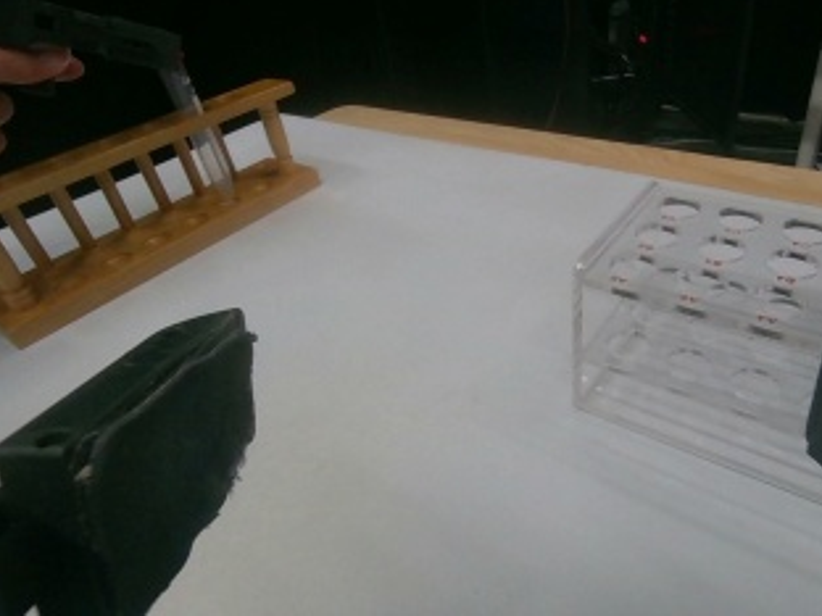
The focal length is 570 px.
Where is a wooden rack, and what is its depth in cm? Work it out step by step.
Location: (43, 296)
Edges: (97, 139), (149, 277)
Span in pixels = √((149 - 97)² + (277 - 139)²) = 147 px
Physical span ≈ 9.2 cm
Depth = focal length × physical span / span in pixels = 570 × 9.2 / 147 = 35.7 cm
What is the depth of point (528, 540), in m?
0.202
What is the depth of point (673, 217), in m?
0.233
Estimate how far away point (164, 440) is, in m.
0.066
